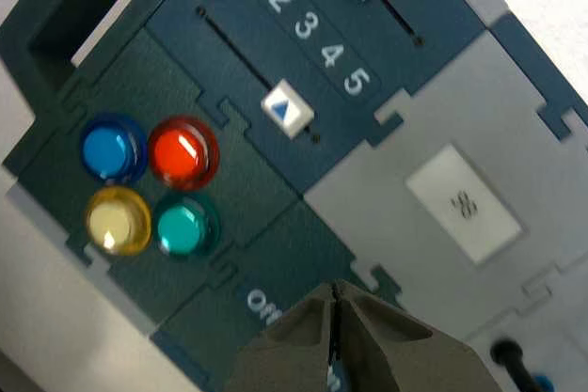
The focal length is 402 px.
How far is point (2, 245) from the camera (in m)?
0.306
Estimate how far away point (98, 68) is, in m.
0.177
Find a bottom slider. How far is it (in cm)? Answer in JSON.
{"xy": [289, 108], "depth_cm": 15.6}
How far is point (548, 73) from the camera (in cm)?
15.7
